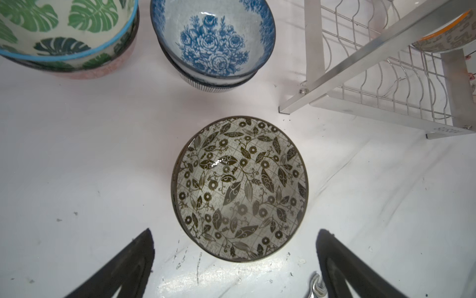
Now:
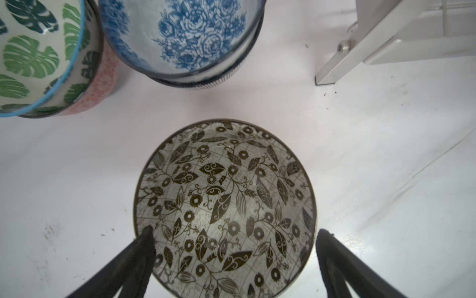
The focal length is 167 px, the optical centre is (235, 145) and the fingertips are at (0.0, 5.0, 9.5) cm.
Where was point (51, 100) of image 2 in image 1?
[77, 59]
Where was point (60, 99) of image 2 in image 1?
[84, 61]
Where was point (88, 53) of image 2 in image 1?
[126, 33]
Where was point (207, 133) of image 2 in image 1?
[231, 127]
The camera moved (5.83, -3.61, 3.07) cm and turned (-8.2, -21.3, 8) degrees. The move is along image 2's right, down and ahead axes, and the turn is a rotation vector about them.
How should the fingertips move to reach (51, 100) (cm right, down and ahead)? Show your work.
In image 1: (77, 59)
Lens distortion: small
With the camera's turn undone = (77, 59) rotated by (8.2, 21.3, -8) degrees = (152, 67)
Shift in x = 152 - 51 = 101 px
Pixels from centre = 152 - 235 = -83 px
Depth = (focal length * move right - pixels from centre * move ahead) / shift = (167 * 5.83 - (-83) * 3.07) / 101 = (973.61 - (-254.81)) / 101 = 1228.42 / 101 = 12.2 cm
Right of the camera: about -13.5 cm
Down from the camera: about -3.0 cm
Offset = (right, down, depth) - fingertips = (-13.5, -3.0, 12.2) - (0.0, 5.0, 9.5) = (-13.5, -8.0, 2.7) cm
Would the fingertips close on that exact spot? no
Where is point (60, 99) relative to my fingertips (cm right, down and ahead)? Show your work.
In image 1: (84, 61)
Lens distortion: small
With the camera's turn undone = (84, 61) rotated by (8.2, 21.3, -8) degrees = (156, 67)
Shift in x = 156 - 60 = 96 px
Pixels from centre = 156 - 235 = -79 px
Depth = (focal length * move right - pixels from centre * move ahead) / shift = (167 * 5.83 - (-79) * 3.07) / 96 = (973.61 - (-242.53)) / 96 = 1216.14 / 96 = 12.7 cm
Right of the camera: about -13.3 cm
Down from the camera: about -3.3 cm
Offset = (right, down, depth) - fingertips = (-13.3, -3.3, 12.7) - (0.0, 5.0, 9.5) = (-13.3, -8.3, 3.2) cm
Would the fingertips close on that exact spot? no
